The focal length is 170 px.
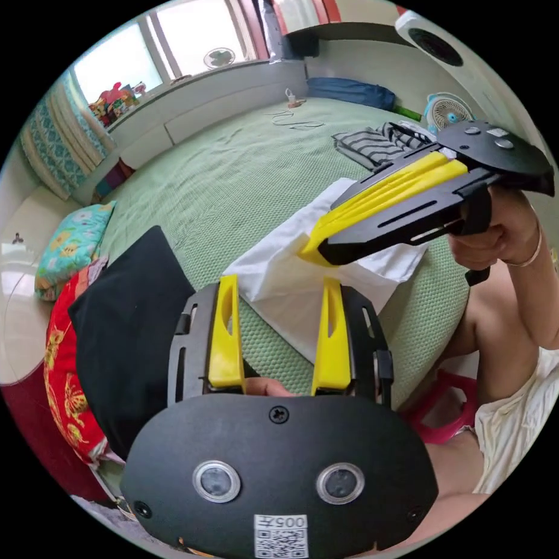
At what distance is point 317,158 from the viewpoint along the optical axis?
17.56 inches

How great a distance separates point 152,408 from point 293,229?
365 millimetres

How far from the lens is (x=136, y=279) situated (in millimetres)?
258

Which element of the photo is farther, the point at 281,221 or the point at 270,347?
the point at 281,221

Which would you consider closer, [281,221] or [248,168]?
[281,221]

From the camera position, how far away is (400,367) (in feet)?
0.697

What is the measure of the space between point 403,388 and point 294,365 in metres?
0.195

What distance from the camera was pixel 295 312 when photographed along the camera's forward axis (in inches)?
10.46

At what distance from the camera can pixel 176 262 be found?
27.0cm

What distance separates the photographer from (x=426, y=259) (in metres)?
0.263

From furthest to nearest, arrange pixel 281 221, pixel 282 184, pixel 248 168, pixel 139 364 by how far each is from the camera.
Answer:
pixel 248 168
pixel 282 184
pixel 281 221
pixel 139 364

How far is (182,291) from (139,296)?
0.098 meters

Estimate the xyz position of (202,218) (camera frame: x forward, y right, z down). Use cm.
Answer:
(40.2, -20.2, -15.9)

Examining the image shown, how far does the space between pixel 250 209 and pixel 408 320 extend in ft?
1.313

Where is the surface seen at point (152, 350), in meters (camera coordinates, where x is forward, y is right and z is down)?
(0.186, -0.178, 0.097)

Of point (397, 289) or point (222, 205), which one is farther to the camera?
point (222, 205)

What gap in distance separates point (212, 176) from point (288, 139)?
0.344m

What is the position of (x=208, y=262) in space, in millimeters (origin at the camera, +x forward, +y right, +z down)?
(335, -148, -36)

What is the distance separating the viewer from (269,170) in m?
0.453

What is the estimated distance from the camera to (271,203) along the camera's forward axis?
37.9 centimetres

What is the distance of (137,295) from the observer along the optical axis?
237 millimetres

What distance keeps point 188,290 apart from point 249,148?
2.135 feet

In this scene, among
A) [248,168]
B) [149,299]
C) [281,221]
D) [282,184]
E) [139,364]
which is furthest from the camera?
[248,168]
